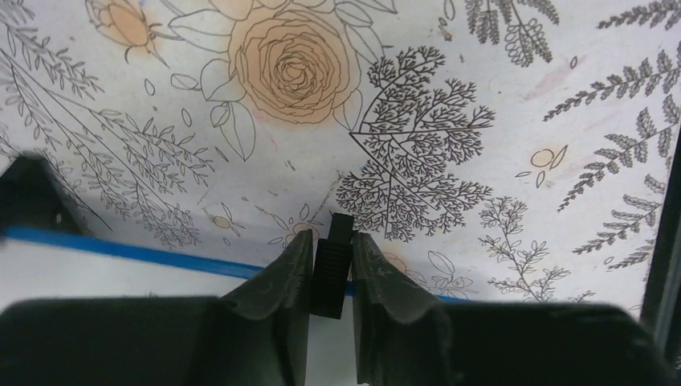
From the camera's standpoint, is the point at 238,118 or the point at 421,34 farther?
the point at 238,118

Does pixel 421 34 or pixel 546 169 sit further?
pixel 546 169

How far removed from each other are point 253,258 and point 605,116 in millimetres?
163

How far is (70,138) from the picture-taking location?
14.5 centimetres

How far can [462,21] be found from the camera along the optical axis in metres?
0.09

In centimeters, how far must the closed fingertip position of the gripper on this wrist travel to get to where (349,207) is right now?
1.5

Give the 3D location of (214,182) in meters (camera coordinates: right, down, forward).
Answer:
(-0.056, -0.006, 0.150)

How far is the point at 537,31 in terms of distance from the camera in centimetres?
9.3

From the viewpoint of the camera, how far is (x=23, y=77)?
127mm

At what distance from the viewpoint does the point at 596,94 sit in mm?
103

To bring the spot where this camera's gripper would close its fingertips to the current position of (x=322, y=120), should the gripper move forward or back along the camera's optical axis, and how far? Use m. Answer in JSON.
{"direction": "back", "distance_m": 0.027}

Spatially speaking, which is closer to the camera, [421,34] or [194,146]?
[421,34]

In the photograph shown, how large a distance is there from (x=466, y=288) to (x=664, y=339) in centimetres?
11.1

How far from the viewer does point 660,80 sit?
3.84 inches

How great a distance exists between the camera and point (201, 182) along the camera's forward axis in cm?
15.1

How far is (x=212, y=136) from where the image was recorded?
13.3 cm

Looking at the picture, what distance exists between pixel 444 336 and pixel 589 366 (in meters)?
0.01

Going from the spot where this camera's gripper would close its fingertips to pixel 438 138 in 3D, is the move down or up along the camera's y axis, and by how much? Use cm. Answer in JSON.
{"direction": "up", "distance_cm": 3.9}

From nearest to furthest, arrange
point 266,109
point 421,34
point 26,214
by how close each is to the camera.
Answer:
point 421,34, point 266,109, point 26,214

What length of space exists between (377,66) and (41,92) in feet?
0.42

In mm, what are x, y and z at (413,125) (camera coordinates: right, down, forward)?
(24, -24, 118)

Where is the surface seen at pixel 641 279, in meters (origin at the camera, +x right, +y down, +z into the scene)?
(0.134, 0.037, 0.153)

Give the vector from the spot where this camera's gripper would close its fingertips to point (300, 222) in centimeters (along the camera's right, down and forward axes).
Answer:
(-1.7, -0.7, 1.0)

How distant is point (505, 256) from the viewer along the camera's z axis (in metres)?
0.16

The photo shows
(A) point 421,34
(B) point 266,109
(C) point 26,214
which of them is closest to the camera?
(A) point 421,34

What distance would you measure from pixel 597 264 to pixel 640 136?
0.07m

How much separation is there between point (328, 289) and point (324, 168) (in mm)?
46
